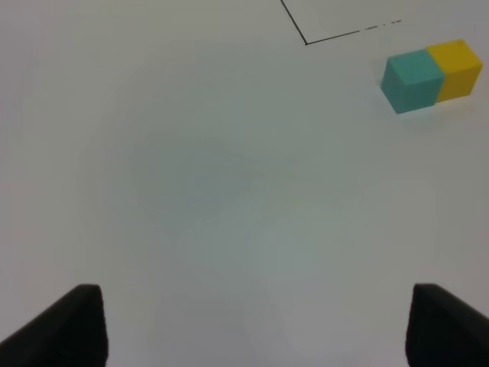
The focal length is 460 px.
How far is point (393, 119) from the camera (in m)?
0.46
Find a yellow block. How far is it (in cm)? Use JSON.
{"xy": [461, 65], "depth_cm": 44.7}
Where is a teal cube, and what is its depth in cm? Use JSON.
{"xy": [413, 79], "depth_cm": 44.3}
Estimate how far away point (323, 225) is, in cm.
39.9
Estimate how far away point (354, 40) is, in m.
0.53
